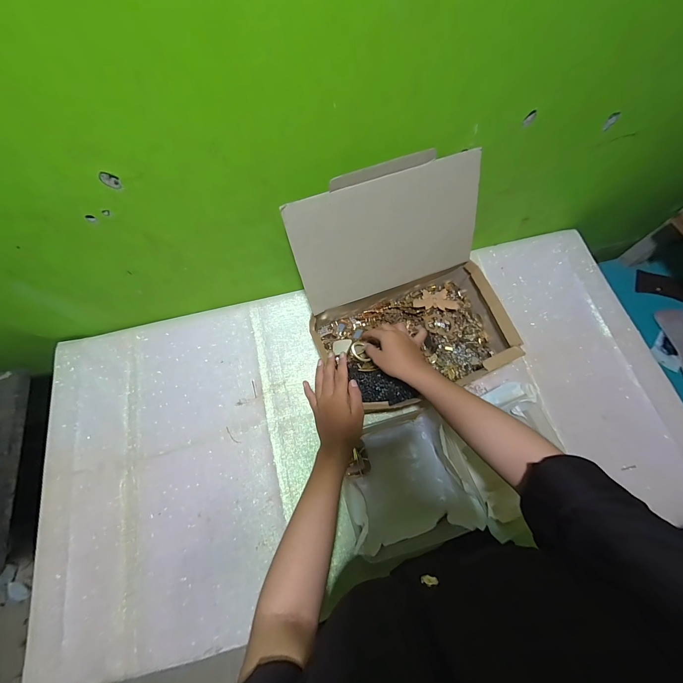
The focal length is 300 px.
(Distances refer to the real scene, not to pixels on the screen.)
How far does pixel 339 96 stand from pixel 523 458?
0.47 m

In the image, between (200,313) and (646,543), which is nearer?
(646,543)

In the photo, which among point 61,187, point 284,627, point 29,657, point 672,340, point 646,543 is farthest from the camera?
point 672,340

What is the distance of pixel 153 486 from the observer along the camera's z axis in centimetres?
56.3

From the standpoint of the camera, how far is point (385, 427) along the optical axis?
56.4 cm

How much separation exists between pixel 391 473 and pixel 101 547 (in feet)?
1.71

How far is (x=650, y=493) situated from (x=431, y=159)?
2.174ft

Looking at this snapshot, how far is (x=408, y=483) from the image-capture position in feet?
1.75

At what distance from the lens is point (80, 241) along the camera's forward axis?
446 millimetres

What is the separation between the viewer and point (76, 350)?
0.65 meters

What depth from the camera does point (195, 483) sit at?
1.833ft

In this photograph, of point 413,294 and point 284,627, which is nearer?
point 284,627

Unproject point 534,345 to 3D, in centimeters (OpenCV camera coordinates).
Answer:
(39.9, 0.8, 62.8)

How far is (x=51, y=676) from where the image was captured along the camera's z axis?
1.500 ft

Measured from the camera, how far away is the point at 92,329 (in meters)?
0.64

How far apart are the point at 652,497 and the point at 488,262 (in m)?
0.52

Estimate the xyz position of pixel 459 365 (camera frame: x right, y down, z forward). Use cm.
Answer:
(22.4, 4.6, 57.5)

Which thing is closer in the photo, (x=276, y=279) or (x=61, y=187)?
(x=61, y=187)

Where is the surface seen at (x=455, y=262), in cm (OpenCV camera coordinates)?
(21.3, -14.7, 56.7)

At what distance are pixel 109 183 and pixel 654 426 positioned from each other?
0.93m

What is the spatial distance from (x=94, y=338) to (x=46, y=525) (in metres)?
0.36

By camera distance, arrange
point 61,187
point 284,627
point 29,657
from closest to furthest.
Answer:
point 284,627 → point 61,187 → point 29,657

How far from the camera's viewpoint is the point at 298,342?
2.131 ft
